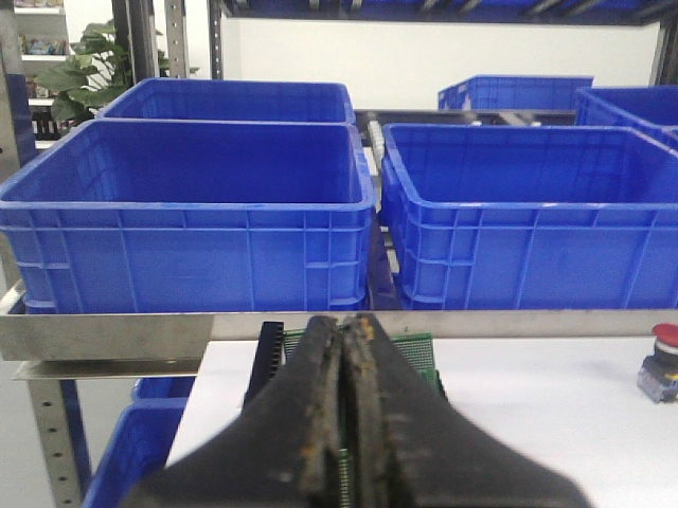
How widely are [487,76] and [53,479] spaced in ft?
5.455

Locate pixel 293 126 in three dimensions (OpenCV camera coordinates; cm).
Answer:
(-7.3, -17.1, 83.8)

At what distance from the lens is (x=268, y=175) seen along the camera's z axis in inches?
34.32

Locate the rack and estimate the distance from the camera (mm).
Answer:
(267, 354), 448 mm

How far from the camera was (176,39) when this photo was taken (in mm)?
1617

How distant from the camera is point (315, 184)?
2.881 ft

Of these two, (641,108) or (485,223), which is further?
(641,108)

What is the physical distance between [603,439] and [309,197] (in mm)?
555

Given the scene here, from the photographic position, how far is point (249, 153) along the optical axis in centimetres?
85.7

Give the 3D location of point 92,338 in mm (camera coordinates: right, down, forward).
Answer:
(-296, 126, 630)

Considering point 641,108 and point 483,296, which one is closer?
point 483,296

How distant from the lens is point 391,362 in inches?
3.51

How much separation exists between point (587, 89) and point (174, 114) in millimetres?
898

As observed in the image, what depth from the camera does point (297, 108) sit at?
1.123m

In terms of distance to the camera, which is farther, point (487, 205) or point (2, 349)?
point (2, 349)

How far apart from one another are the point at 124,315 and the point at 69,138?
29.6cm

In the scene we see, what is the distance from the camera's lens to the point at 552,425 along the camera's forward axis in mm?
509

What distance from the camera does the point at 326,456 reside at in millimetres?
66
